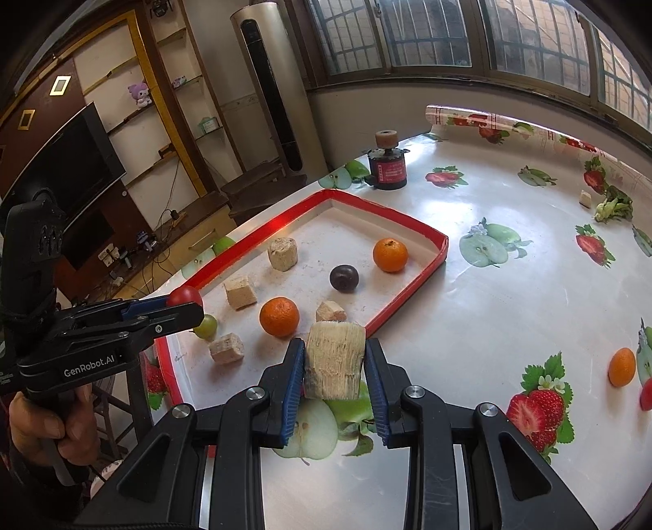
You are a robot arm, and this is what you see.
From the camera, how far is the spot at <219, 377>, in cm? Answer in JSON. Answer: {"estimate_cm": 21.2}
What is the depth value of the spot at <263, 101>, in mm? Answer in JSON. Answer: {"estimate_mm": 1477}
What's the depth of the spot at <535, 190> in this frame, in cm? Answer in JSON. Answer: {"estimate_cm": 29.9}
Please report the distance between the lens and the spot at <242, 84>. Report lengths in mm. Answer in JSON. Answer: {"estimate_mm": 1515}
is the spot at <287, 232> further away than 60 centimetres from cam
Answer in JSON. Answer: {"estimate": false}
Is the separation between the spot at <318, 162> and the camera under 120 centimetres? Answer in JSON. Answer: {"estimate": false}
